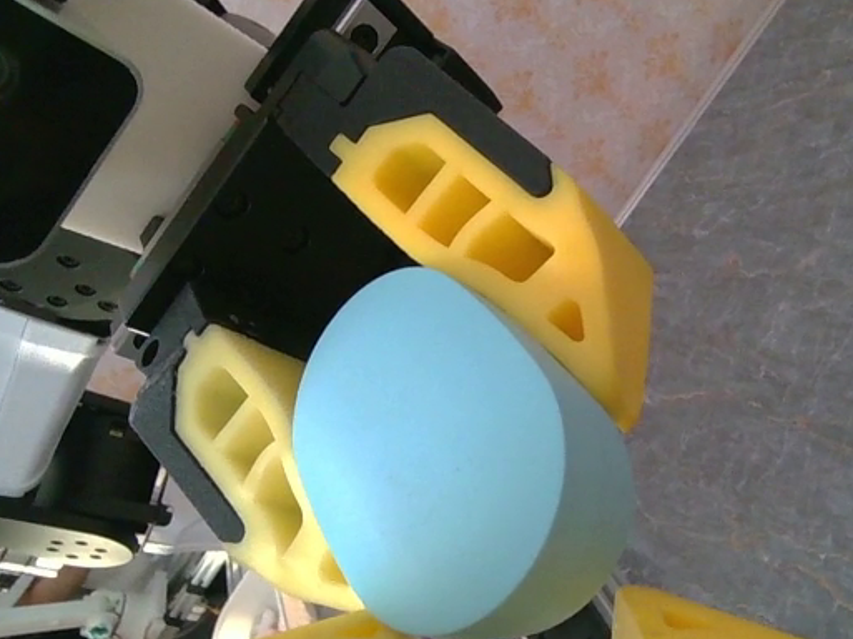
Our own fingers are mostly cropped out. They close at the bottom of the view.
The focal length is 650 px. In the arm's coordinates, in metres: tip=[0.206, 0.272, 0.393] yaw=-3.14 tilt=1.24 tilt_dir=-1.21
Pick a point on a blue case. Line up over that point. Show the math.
Blue case: pixel (444, 451)
Going straight down, the gripper lands at: (519, 617)
Gap right in the picture ≈ 0.013 m, ignoring height (the point only appears left of the landing spot because of the viewpoint)
Gap up in the picture ≈ 0.012 m
Picture right, in the arm's axes = (cos(yaw), sin(yaw)) = (cos(-3.14), sin(-3.14)) = (-1.000, -0.002)
Picture up, in the arm's axes = (-sin(yaw), cos(yaw)) = (0.002, -1.000)
Move = gap right × picture right + gap up × picture up = 0.013 × (-1.000, -0.002) + 0.012 × (0.002, -1.000) = (-0.013, -0.012) m
New position = tip + move = (0.206, 0.272) + (-0.013, -0.012) = (0.193, 0.260) m
Length of the move = √((-0.013)² + (-0.012)²) = 0.018 m
Lined up to begin with (within 0.02 m)? 0.018 < 0.02, so yes
